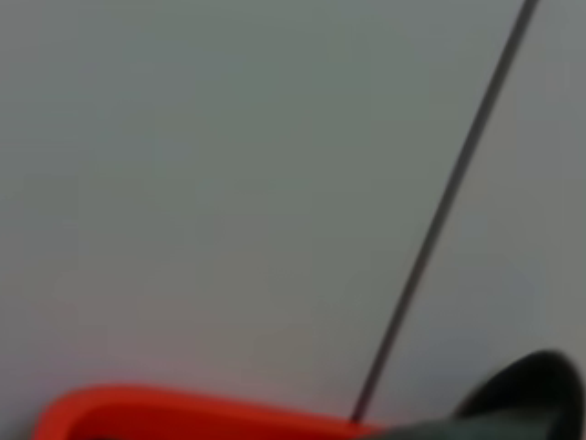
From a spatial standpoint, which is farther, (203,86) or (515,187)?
(515,187)

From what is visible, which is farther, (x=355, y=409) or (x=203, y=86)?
(x=355, y=409)

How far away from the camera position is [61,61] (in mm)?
280

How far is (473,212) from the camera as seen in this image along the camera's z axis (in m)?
0.353

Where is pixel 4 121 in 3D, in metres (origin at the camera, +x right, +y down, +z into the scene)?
(-0.074, -0.025, 0.281)

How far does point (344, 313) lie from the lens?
1.141 feet

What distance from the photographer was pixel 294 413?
0.355m

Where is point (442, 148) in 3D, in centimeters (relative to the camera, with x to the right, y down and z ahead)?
(4.4, -2.1, 33.7)

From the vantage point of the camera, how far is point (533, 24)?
0.331m

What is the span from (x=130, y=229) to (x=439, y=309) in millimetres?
110

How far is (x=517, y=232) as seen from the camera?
36.3 cm

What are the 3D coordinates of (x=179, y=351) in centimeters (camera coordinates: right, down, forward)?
(-3.4, 3.9, 33.2)

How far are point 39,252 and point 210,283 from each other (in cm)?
5.3

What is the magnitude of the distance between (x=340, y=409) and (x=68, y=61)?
14.8cm

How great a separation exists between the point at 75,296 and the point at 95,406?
0.113 ft

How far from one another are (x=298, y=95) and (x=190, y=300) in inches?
2.68

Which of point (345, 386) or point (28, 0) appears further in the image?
point (345, 386)

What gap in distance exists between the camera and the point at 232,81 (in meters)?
0.300

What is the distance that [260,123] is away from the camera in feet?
1.014

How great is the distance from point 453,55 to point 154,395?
133 millimetres

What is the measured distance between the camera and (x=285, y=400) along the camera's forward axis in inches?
13.87
